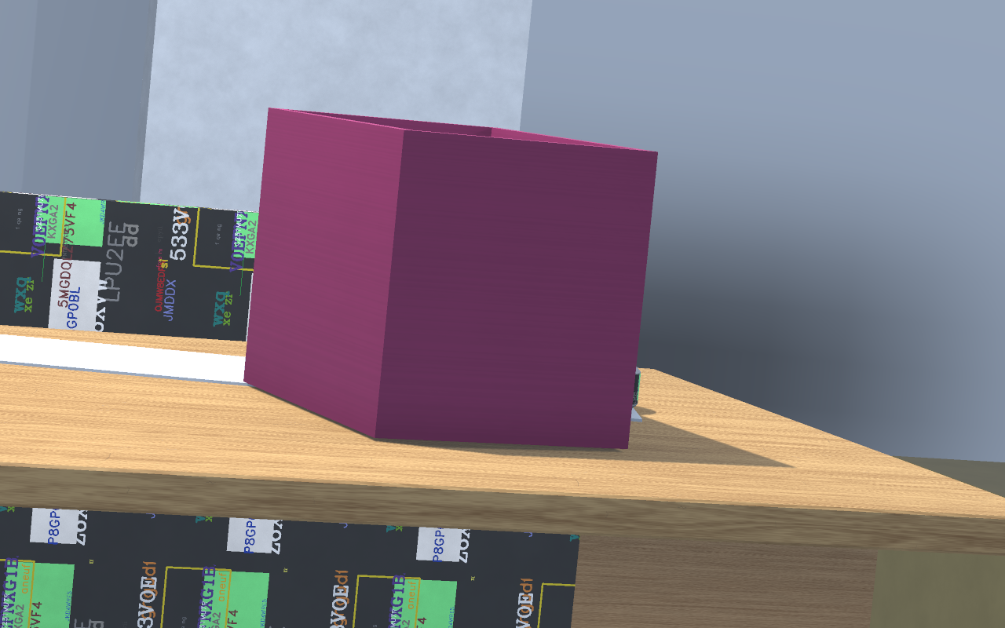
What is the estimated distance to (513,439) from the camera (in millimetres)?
2226

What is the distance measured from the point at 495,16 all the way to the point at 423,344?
376.2 centimetres

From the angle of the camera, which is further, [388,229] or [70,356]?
[70,356]

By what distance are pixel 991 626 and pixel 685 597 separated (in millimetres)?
2027

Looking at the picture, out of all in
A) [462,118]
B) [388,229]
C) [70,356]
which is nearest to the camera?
[388,229]

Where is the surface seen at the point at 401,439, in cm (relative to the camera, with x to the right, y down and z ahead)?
(-7.2, 8.9, 219.2)

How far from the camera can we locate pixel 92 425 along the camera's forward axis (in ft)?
6.96

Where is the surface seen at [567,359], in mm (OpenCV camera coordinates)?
(47, 33, 2236)

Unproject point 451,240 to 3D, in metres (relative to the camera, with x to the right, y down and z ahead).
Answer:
(-0.036, -0.052, 2.190)

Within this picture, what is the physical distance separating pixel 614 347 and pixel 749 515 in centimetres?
23.8

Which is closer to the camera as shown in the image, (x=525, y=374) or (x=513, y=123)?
(x=525, y=374)

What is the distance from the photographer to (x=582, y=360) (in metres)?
2.24

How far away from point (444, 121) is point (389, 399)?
3.74 meters

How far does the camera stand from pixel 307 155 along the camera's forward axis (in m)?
2.35

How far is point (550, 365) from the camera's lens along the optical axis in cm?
223.1

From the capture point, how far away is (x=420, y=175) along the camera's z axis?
2175 millimetres

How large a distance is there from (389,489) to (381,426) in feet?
0.68

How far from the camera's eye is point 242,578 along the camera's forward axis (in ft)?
9.94

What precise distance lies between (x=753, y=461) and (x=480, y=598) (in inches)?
34.24

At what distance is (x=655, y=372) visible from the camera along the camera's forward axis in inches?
113.83

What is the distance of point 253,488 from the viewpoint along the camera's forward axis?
1.95 m

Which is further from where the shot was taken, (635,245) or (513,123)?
(513,123)

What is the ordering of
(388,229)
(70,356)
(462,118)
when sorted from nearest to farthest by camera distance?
(388,229) < (70,356) < (462,118)
